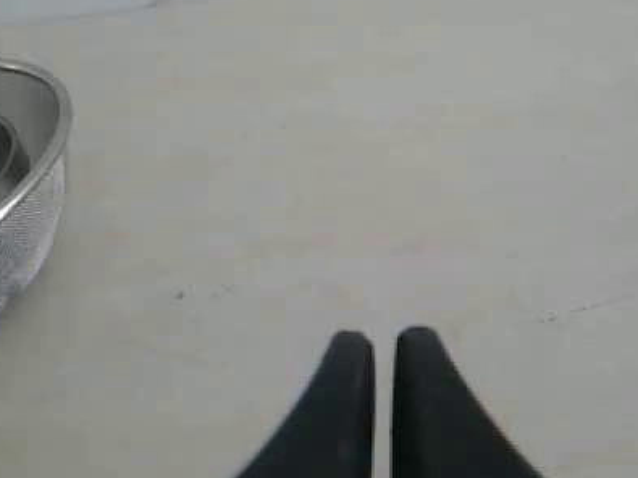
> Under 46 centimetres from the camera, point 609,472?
Yes
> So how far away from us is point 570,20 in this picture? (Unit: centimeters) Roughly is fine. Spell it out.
Fifty-two centimetres
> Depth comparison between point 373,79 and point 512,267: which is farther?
Point 373,79
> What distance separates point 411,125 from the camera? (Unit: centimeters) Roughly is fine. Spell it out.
Forty-six centimetres
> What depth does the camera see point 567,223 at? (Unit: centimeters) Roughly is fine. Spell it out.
Thirty-six centimetres
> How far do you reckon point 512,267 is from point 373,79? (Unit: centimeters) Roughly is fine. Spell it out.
Twenty centimetres
